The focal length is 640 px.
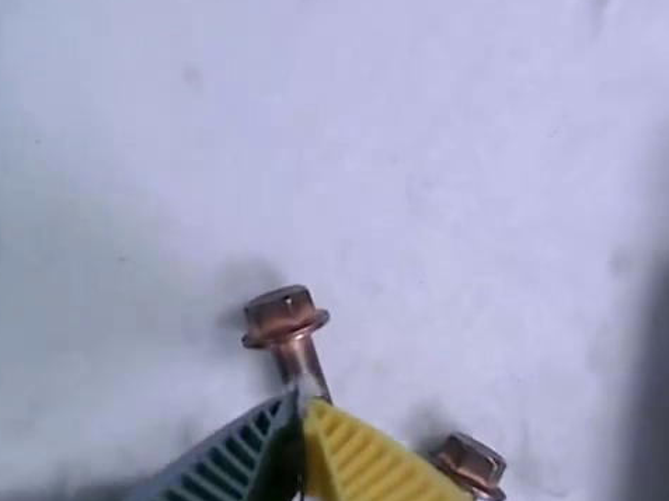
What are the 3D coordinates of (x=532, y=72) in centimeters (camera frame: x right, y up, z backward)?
(4.2, 3.8, -13.7)

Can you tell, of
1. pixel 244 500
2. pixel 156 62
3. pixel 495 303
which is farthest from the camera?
pixel 495 303

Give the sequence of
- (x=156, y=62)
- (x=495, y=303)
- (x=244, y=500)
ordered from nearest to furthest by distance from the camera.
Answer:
(x=244, y=500)
(x=156, y=62)
(x=495, y=303)

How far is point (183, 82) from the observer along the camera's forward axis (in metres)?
0.124

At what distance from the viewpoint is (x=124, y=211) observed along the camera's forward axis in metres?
0.126

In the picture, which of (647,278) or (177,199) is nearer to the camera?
(177,199)

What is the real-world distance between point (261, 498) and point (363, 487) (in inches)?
0.60

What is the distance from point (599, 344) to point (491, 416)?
0.031 meters

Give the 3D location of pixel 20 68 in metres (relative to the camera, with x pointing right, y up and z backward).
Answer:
(-0.059, 0.034, -0.119)

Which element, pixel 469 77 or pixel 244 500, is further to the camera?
pixel 469 77

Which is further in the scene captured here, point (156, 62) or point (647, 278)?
point (647, 278)

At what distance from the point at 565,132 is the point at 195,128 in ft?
0.260

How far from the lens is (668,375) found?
0.509ft

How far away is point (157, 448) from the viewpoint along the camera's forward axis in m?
0.135

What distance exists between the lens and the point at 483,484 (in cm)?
13.8

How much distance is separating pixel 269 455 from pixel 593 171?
0.094 metres

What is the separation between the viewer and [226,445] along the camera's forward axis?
0.102m

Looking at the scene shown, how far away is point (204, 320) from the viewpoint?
0.438 ft

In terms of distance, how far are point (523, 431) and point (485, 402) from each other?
1.3 centimetres

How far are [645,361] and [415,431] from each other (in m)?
0.058

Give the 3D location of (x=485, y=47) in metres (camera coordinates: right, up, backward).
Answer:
(0.032, 0.043, -0.134)

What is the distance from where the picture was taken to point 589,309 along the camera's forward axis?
149mm

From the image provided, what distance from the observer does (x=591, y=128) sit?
0.461 feet
